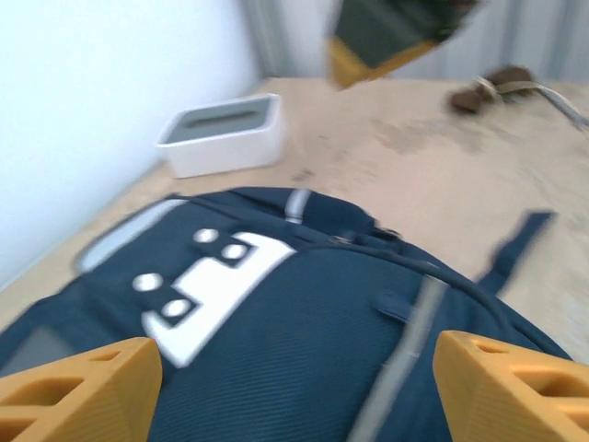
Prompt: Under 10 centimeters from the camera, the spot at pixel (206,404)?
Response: no

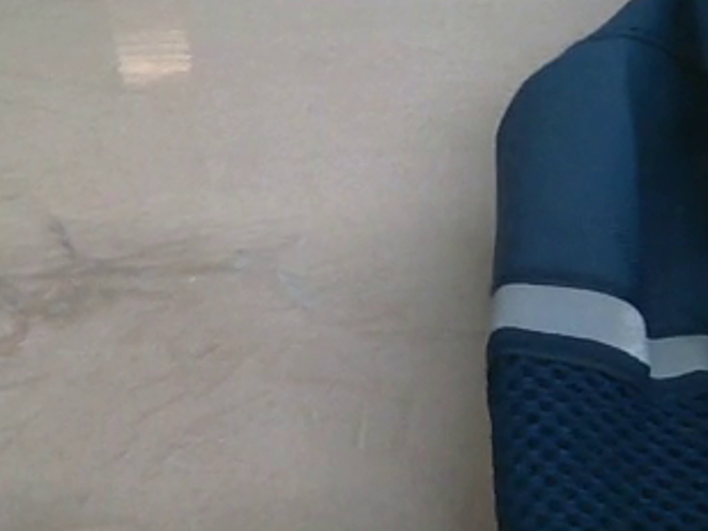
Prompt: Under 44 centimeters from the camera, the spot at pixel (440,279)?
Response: yes

